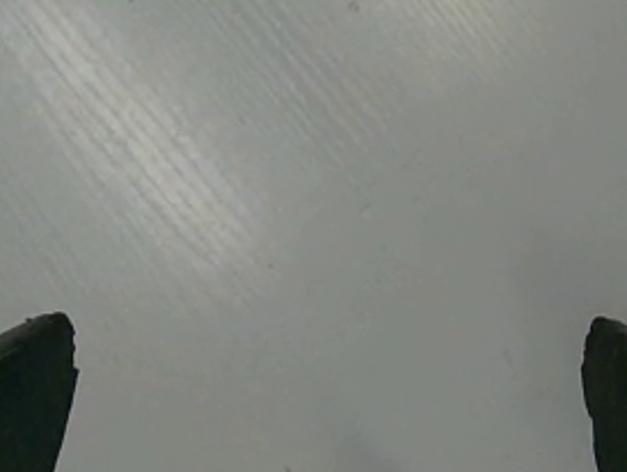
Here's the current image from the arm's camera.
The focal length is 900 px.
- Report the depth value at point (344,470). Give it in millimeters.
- roughly 324 mm
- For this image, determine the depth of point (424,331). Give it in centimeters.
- roughly 31.5 cm
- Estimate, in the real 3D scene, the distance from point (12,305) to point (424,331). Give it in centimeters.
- roughly 15.9 cm
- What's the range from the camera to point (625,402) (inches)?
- roughly 4.8 in
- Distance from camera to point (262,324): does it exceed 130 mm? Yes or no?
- yes
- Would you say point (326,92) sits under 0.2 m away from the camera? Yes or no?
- no
